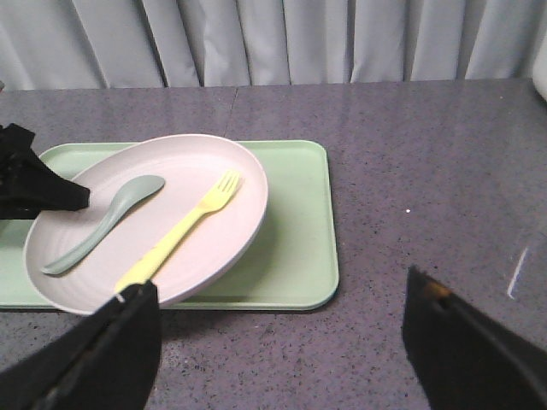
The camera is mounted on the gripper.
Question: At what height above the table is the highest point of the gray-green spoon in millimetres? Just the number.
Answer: 32

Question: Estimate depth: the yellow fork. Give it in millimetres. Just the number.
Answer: 459

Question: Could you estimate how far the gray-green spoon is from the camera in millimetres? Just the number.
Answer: 483

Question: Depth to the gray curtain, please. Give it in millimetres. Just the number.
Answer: 714

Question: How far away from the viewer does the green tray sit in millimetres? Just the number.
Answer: 405

